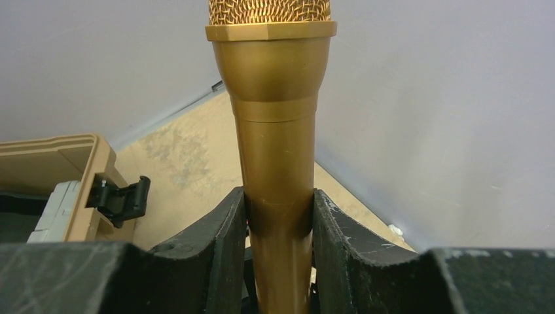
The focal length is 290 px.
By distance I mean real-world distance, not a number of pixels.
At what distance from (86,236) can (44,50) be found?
0.311m

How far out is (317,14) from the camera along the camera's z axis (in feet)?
0.308

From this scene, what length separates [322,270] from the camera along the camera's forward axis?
0.109m

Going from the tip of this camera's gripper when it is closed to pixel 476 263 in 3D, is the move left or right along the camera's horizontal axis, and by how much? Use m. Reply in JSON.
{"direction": "right", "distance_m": 0.025}

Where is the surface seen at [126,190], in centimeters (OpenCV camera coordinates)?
(-21.4, 4.1, 38.8)

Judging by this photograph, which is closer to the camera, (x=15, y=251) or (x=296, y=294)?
(x=15, y=251)

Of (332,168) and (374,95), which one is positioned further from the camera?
(332,168)

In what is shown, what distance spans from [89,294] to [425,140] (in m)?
0.413

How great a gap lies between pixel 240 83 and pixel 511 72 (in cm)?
28.5

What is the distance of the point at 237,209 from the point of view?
0.110m

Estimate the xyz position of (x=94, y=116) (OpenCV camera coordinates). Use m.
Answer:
(-0.367, -0.086, 0.549)

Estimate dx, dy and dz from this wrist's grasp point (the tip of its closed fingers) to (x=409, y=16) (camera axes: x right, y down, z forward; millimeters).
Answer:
(139, -183, 157)

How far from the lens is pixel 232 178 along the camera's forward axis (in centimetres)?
55.9

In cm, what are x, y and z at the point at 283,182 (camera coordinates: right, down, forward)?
(0.0, 0.9, 11.7)

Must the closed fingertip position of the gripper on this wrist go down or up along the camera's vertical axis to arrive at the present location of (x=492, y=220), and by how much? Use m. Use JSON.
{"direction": "down", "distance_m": 0.051}

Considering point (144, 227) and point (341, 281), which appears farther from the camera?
point (144, 227)

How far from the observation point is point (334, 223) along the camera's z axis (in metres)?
0.096

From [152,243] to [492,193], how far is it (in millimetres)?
514

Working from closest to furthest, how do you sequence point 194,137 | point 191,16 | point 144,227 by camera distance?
1. point 144,227
2. point 191,16
3. point 194,137

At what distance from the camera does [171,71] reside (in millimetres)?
603

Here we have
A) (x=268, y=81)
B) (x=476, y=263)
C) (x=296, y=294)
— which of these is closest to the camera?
(x=476, y=263)

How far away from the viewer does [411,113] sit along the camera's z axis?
0.377 metres

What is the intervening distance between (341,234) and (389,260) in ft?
0.080

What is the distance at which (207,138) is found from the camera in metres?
0.616

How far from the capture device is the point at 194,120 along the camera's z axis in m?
0.645

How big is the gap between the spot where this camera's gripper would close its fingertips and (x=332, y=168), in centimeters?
43.3

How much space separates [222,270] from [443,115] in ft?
1.139
